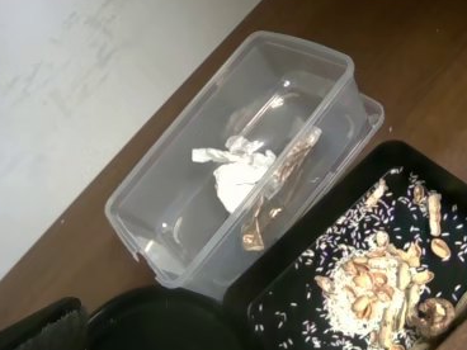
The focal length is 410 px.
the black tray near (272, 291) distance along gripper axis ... 29.9 centimeters
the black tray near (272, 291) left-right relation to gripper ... left
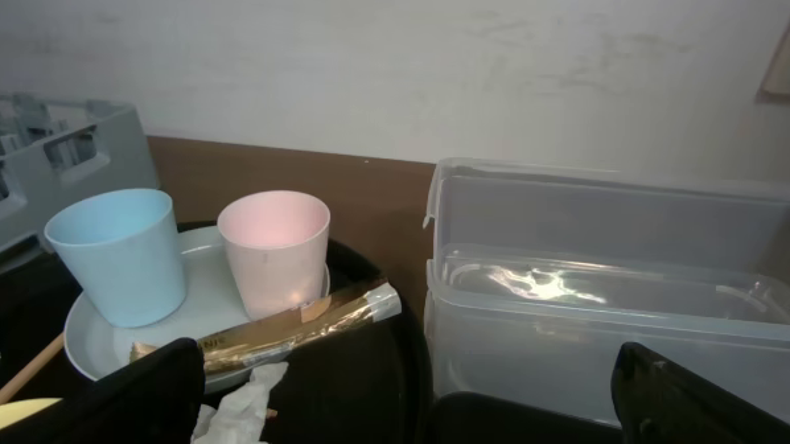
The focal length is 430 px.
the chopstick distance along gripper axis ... 14.1 centimeters
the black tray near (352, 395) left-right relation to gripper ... left
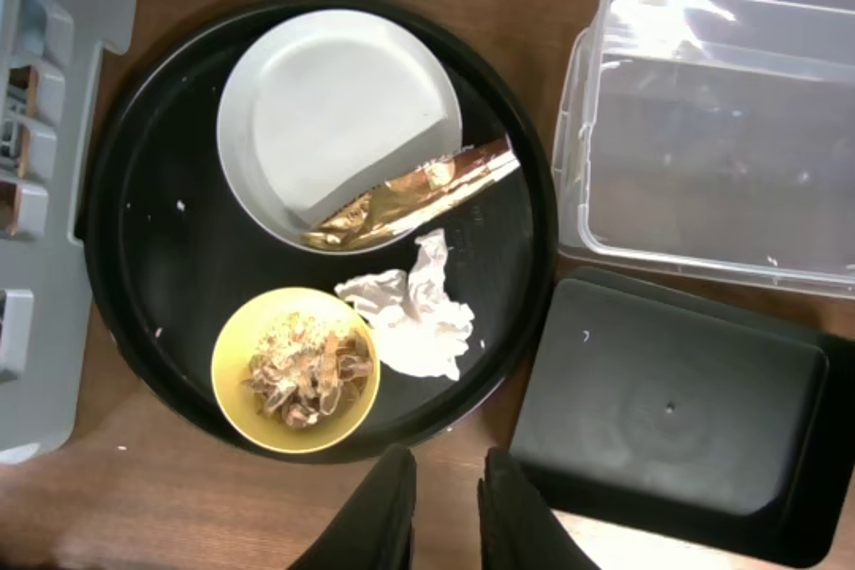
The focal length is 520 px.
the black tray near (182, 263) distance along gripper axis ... 30.6 centimeters
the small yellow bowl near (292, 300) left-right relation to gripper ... left
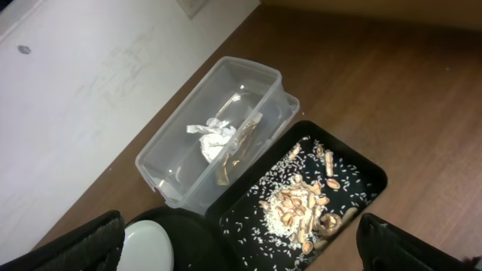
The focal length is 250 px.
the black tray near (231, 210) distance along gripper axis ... 29.8 centimeters
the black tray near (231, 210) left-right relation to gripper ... left
